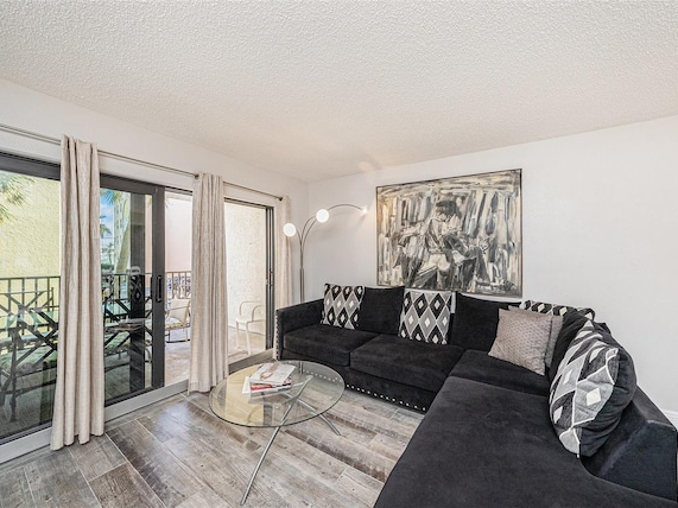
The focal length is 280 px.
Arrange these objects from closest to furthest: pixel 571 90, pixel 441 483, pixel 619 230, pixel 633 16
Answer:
pixel 441 483 → pixel 633 16 → pixel 571 90 → pixel 619 230

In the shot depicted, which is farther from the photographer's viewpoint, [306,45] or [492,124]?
[492,124]

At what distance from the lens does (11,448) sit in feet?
6.30

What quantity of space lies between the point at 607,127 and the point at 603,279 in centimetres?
131

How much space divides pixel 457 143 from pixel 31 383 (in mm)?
4037

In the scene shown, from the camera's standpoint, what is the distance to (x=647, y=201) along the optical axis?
2.22 m

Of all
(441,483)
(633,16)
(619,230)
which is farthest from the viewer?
(619,230)

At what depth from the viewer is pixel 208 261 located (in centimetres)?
289

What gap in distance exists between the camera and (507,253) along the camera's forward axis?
2.78 meters

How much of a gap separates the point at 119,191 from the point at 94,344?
1.27m

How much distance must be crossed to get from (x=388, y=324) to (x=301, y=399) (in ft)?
4.74

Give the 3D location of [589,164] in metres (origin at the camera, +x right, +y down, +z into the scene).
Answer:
(2.23, -0.80, 2.43)

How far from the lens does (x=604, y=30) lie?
4.46 ft

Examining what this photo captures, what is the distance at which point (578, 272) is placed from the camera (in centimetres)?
248

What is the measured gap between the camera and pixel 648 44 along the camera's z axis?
4.71 ft

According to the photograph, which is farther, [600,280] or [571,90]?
[600,280]

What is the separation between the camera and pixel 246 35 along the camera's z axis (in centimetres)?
144

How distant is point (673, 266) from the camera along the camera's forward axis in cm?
213

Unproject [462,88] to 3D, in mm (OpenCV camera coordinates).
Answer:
(834, -1115, 1867)

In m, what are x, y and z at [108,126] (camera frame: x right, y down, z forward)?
(-1.86, -1.04, 2.33)

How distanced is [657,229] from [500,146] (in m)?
1.43

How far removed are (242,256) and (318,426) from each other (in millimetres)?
2935

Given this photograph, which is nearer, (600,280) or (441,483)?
(441,483)
